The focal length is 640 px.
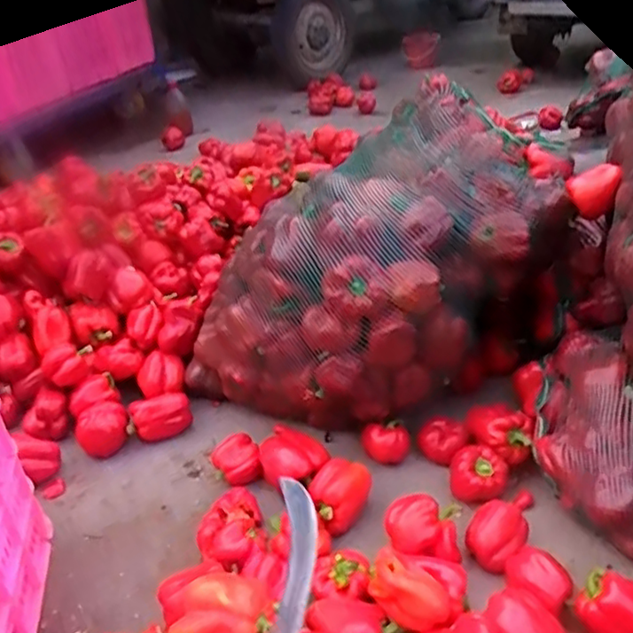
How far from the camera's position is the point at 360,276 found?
2.968 feet

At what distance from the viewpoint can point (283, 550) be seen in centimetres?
86.0

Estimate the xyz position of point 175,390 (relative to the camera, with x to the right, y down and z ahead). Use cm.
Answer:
(-25.7, 13.5, 116.4)

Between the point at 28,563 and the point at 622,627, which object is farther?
the point at 28,563

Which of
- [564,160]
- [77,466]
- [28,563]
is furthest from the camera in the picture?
[77,466]

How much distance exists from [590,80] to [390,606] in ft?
3.715

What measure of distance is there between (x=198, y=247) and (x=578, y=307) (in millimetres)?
763

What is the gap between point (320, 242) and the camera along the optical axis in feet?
3.103

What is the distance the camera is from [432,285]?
0.906 m

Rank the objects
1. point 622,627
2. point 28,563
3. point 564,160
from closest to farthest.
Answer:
point 622,627
point 28,563
point 564,160

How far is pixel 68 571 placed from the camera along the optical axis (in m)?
0.908

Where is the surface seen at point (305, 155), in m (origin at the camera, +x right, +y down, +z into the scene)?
(-0.033, -0.473, 1.882)

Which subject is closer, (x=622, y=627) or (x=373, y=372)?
(x=622, y=627)

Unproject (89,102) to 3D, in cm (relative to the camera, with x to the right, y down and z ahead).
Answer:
(-93.4, -88.3, 263.9)

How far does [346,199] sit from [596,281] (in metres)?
0.429

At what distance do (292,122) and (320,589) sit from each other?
7.451 feet

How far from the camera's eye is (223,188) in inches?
58.39

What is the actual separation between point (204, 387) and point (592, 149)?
0.945m

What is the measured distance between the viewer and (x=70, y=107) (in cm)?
246.3

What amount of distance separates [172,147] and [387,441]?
2.002 metres

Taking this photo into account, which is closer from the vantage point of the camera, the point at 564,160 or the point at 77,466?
the point at 564,160

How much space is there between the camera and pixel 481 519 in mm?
845

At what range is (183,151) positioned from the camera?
265.2 centimetres
